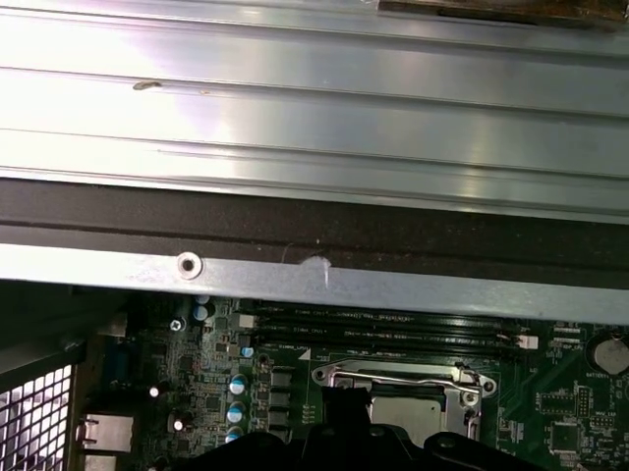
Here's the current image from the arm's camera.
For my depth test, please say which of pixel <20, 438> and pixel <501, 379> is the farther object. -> pixel <501, 379>
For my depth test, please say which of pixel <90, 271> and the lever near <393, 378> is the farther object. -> lever near <393, 378>
